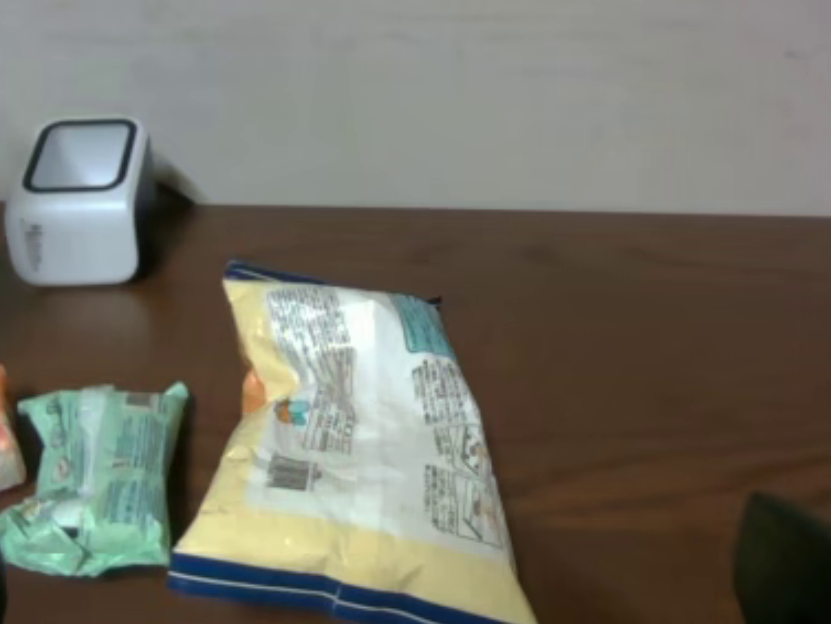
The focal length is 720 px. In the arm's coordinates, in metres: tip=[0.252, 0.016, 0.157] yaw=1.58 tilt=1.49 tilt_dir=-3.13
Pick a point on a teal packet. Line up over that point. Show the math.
Teal packet: at (87, 528)
Spot straight below the gripper: below the picture
Error right in the picture ≈ -0.105 m
Error up in the picture ≈ 0.134 m
Picture right, in the arm's axes = (cos(yaw), sin(yaw)) = (cos(1.58), sin(1.58)) = (-0.009, 1.000)
Picture up, in the arm's axes = (-sin(yaw), cos(yaw)) = (-1.000, -0.009)
Move = error right · picture right + error up · picture up = -0.105 · (-0.009, 1.000) + 0.134 · (-1.000, -0.009) = (-0.133, -0.106) m
New position = tip + move = (0.252, 0.016) + (-0.133, -0.106) = (0.119, -0.090) m
Distance to move = √((-0.133)² + (-0.106)²) = 0.170 m
Lined up already (within 0.02 m)? 0.170 ≥ 0.02, so no
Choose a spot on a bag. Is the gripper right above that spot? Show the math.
Bag: at (351, 521)
Spot straight below the gripper: below the picture
Error right in the picture ≈ -0.002 m
Error up in the picture ≈ 0.113 m
Picture right, in the arm's axes = (cos(yaw), sin(yaw)) = (cos(1.58), sin(1.58)) = (-0.009, 1.000)
Picture up, in the arm's axes = (-sin(yaw), cos(yaw)) = (-1.000, -0.009)
Move = error right · picture right + error up · picture up = -0.002 · (-0.009, 1.000) + 0.113 · (-1.000, -0.009) = (-0.113, -0.003) m
New position = tip + move = (0.252, 0.016) + (-0.113, -0.003) = (0.139, 0.013) m
Distance to move = √((-0.113)² + (-0.003)²) = 0.113 m
Lined up (within 0.02 m)? 0.113 ≥ 0.02, so no
